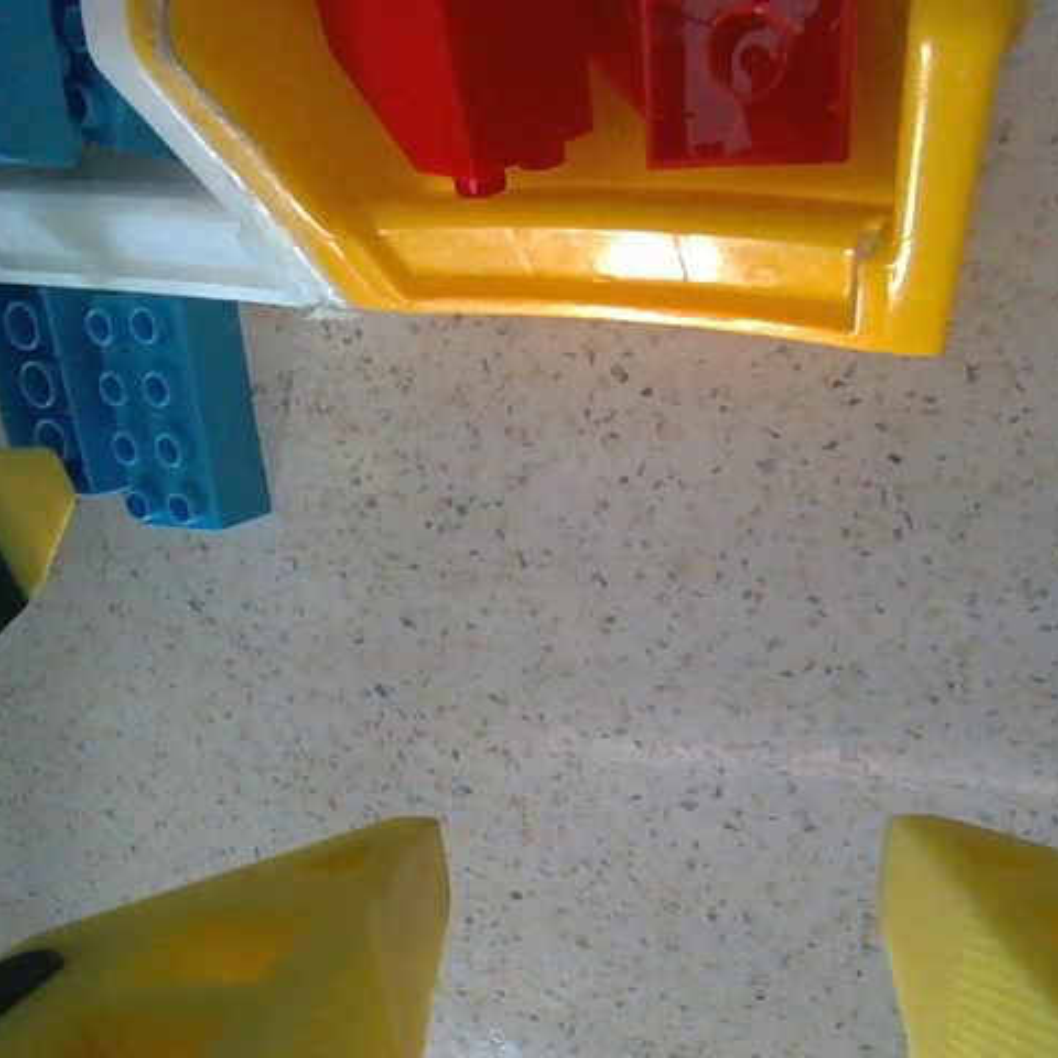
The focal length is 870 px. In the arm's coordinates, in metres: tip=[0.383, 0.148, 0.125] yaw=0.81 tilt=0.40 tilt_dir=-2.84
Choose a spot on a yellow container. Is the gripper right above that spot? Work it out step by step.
Yellow container: at (838, 254)
Spot straight below the gripper: (834, 565)
Error right in the image ≈ 0.006 m
Error up in the image ≈ 0.065 m
Image right, in the arm's axes = (cos(yaw), sin(yaw)) = (cos(0.81), sin(0.81)) = (0.689, 0.724)
Image up, in the arm's axes = (-sin(yaw), cos(yaw)) = (-0.724, 0.689)
Move = error right × image right + error up × image up = 0.006 × (0.689, 0.724) + 0.065 × (-0.724, 0.689) = (-0.043, 0.049) m
Goal = tip + move = (0.383, 0.148) + (-0.043, 0.049) = (0.340, 0.197) m
Length of the move = √((-0.043)² + 0.049²) = 0.065 m
Lined up (within 0.02 m)? 0.065 ≥ 0.02, so no
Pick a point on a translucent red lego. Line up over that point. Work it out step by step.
Translucent red lego: at (477, 87)
Spot straight below the gripper: (834, 565)
Error right in the image ≈ -0.051 m
Error up in the image ≈ 0.092 m
Image right, in the arm's axes = (cos(yaw), sin(yaw)) = (cos(0.81), sin(0.81)) = (0.689, 0.724)
Image up, in the arm's axes = (-sin(yaw), cos(yaw)) = (-0.724, 0.689)
Move = error right × image right + error up × image up = -0.051 × (0.689, 0.724) + 0.092 × (-0.724, 0.689) = (-0.102, 0.026) m
Goal = tip + move = (0.383, 0.148) + (-0.102, 0.026) = (0.281, 0.174) m
Length of the move = √((-0.102)² + 0.026²) = 0.105 m
Lined up before moving (within 0.02 m)? 0.105 ≥ 0.02, so no
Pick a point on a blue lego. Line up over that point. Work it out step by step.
Blue lego: at (128, 384)
Spot straight below the gripper: (834, 565)
Error right in the image ≈ -0.182 m
Error up in the image ≈ 0.039 m
Image right, in the arm's axes = (cos(yaw), sin(yaw)) = (cos(0.81), sin(0.81)) = (0.689, 0.724)
Image up, in the arm's axes = (-sin(yaw), cos(yaw)) = (-0.724, 0.689)
Move = error right × image right + error up × image up = -0.182 × (0.689, 0.724) + 0.039 × (-0.724, 0.689) = (-0.154, -0.105) m
Goal = tip + move = (0.383, 0.148) + (-0.154, -0.105) = (0.229, 0.043) m
Length of the move = √((-0.154)² + (-0.105)²) = 0.186 m
Lined up before moving (within 0.02 m)? 0.186 ≥ 0.02, so no
